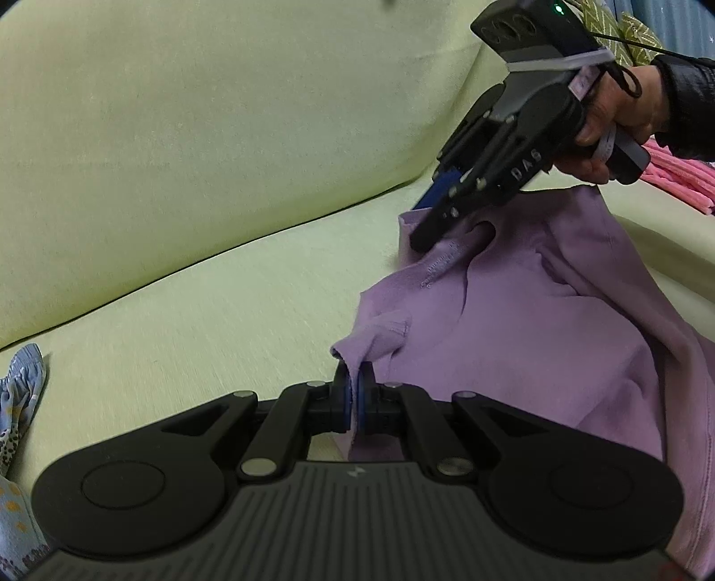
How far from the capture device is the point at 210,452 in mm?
63

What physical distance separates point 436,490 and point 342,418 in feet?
0.17

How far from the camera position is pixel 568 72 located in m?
0.15

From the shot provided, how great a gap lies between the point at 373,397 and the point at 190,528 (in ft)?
0.25

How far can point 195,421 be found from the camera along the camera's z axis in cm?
8.1

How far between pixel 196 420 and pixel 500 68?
0.58 meters

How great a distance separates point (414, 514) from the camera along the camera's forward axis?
0.05m

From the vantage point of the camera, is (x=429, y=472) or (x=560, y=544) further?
(x=429, y=472)

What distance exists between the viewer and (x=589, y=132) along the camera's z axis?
16.4 centimetres

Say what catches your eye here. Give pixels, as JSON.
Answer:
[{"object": "pale green sofa seat", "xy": [201, 322]}, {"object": "purple shirt", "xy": [536, 313]}]

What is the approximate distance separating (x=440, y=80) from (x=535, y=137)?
0.27m

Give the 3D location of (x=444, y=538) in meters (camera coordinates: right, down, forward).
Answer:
(0.014, 0.039, 0.042)

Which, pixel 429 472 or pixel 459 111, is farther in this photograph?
pixel 459 111

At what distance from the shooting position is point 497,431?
0.07 m

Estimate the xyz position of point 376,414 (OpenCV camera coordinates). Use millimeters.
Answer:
(5, 37, 100)

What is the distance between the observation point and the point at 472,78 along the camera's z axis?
393 mm

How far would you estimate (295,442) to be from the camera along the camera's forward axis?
74 millimetres

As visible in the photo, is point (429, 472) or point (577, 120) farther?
point (577, 120)
